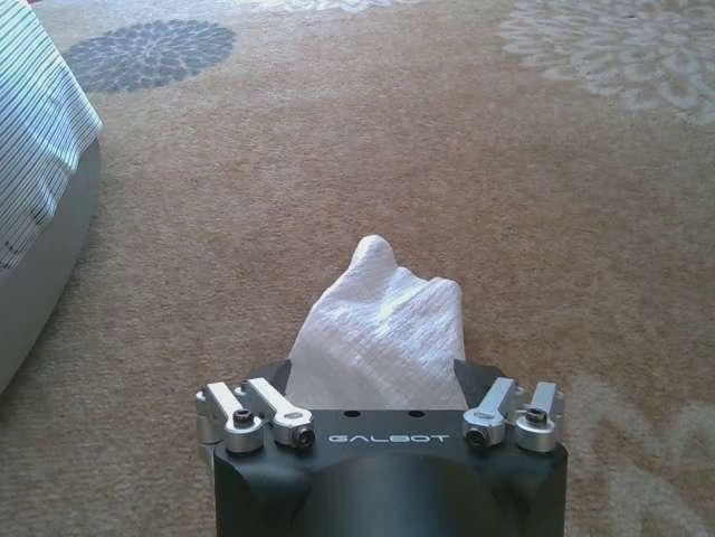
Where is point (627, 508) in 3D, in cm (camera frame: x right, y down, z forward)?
(14.2, 12.2, 22.4)

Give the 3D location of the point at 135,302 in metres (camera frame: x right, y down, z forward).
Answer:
(-0.169, 0.024, 0.340)

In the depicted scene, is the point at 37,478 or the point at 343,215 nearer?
the point at 37,478

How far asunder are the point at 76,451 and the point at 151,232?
199 mm

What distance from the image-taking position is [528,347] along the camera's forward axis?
29.2 centimetres

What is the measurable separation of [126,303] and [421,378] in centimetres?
23.8

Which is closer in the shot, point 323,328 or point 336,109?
point 323,328

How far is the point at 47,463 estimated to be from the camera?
0.258 meters

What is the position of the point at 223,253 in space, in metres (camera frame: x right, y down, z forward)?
(-0.109, -0.016, 0.372)

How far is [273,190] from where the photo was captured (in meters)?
0.431

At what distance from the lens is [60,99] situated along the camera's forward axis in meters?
0.300

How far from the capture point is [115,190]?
1.466 feet

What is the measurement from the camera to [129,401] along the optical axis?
283 mm

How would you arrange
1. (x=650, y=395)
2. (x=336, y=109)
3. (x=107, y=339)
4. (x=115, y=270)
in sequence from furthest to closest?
(x=336, y=109)
(x=115, y=270)
(x=107, y=339)
(x=650, y=395)

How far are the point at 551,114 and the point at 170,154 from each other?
0.440m

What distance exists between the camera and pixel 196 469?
23.8cm

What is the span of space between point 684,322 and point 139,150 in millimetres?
543

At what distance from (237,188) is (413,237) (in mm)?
186

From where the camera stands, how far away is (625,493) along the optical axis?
229 millimetres

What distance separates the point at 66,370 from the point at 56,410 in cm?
2.9

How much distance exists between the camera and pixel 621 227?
0.367m

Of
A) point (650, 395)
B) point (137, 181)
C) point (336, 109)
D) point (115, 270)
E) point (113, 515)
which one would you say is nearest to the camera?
point (113, 515)
